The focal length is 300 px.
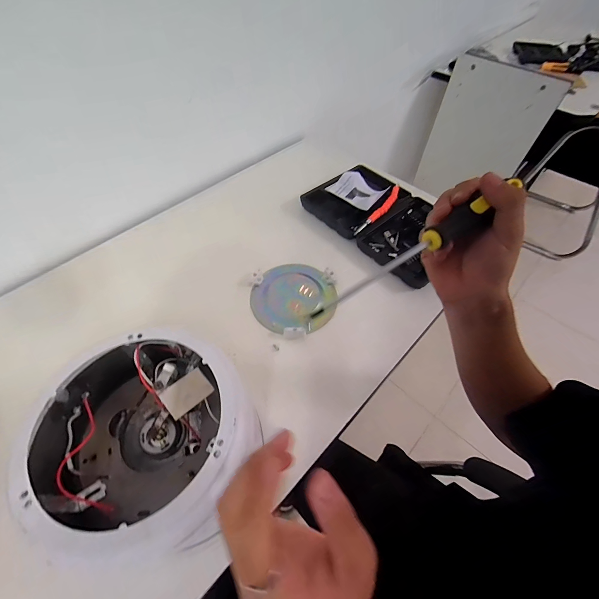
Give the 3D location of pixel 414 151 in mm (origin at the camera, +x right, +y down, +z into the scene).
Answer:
(507, -655, 1346)

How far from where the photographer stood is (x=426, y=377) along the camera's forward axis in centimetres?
110.0

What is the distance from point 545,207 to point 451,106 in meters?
0.958

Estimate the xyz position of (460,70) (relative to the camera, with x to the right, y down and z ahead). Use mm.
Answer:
(555, -791, 1052)

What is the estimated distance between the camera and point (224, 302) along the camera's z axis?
0.569 metres

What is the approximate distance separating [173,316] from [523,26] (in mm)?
1822

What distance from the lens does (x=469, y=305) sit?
312mm

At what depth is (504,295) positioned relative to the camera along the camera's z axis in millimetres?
297

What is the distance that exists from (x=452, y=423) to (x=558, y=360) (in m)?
0.785

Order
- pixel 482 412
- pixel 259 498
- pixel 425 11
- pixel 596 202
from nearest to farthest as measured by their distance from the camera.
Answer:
pixel 259 498 < pixel 482 412 < pixel 425 11 < pixel 596 202

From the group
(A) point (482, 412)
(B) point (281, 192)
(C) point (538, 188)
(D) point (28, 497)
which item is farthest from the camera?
(C) point (538, 188)

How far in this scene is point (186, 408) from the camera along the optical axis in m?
0.314

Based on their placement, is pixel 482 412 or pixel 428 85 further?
pixel 428 85

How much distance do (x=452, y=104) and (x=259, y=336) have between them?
119.2 cm

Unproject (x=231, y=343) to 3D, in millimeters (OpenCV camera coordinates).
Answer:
(-115, 76, 519)

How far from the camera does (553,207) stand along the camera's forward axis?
1617mm

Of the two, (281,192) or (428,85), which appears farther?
(428,85)

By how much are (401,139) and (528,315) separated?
0.995 metres

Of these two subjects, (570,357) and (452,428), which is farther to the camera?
(570,357)

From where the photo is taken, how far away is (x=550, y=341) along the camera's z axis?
56.34 inches

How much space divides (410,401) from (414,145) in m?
1.078

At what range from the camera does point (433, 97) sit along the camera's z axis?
1159mm

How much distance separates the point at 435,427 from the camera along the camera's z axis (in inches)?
45.33
